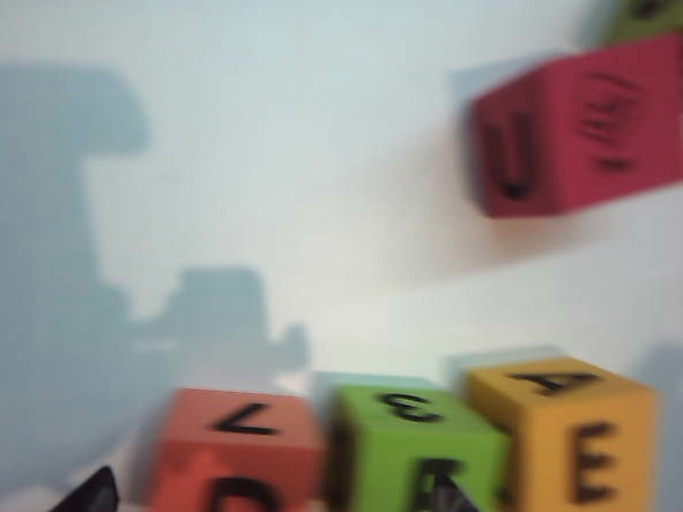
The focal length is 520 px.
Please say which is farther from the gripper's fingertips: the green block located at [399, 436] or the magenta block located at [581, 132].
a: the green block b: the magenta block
b
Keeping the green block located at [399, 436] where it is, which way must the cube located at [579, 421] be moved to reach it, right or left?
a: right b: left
b
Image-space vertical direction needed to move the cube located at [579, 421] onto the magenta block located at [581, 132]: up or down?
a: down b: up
b
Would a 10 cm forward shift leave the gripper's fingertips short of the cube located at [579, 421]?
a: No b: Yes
a
